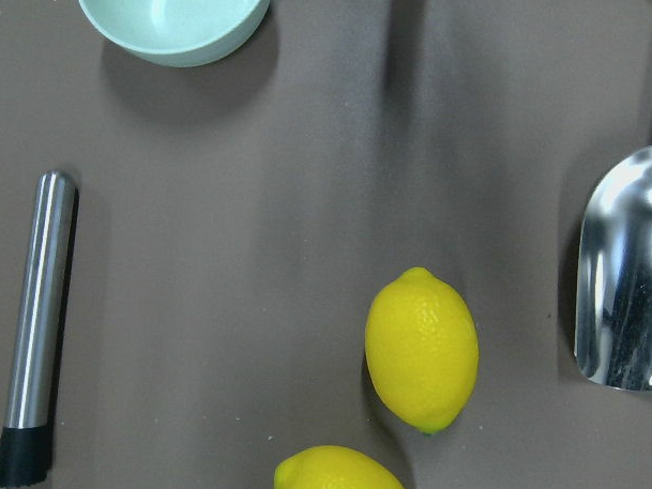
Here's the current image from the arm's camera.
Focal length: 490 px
What depth would a depth sensor at the camera report for the lemons near (422, 350)? A rough figure will do.

around 0.26m

From the viewpoint of this shot, is the surface at (327, 178) under 0.25m away?

no

Is the surface at (289, 300) at less than 0.2m from the camera?

no

Checking: how far is the lemons near (422, 350) from the surface at (124, 430)? A rough figure will do.

around 0.21m

Camera-to-surface at (40, 393) range? A rough figure will do.

around 0.32m

What is the Euclidean distance between the surface at (40, 393) and the surface at (327, 178)? A rough figure will do.

around 0.24m

I want to know how far the surface at (146, 403) is from the camera. A rough figure will do.

around 0.33m

Along the viewing direction, how far away is the surface at (124, 430)? A rough figure will do.

around 0.33m

